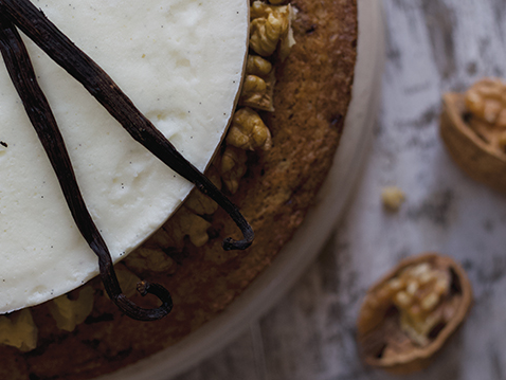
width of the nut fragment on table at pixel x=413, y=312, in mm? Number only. 27
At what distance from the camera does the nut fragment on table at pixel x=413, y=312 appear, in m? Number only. 0.229
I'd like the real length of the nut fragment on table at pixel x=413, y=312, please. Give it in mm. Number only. 40
